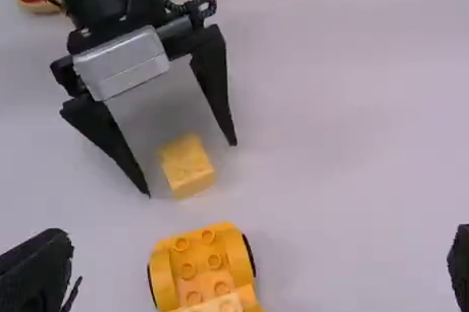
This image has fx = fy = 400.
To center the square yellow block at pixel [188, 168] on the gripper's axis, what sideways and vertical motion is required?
Left 0.052 m / down 0.091 m.
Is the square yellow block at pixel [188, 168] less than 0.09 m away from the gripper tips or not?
Nope.
